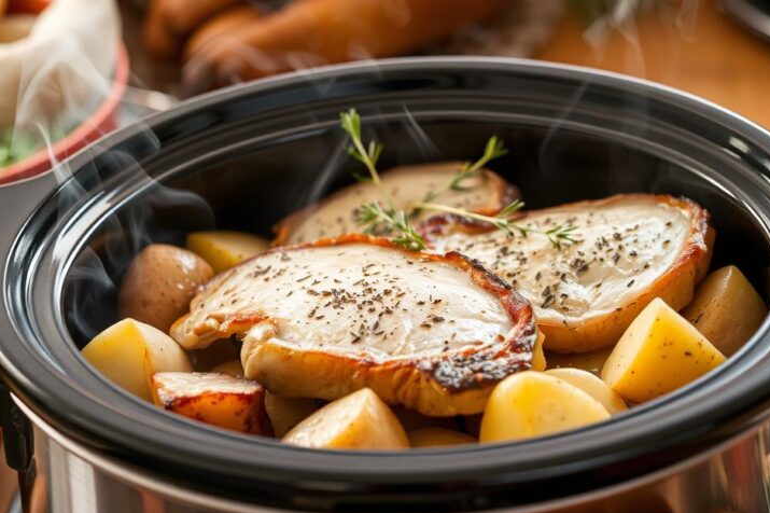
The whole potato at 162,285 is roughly 3.8 cm across.
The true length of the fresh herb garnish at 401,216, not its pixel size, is 9.8 cm.
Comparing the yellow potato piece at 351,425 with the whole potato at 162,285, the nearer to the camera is the yellow potato piece.
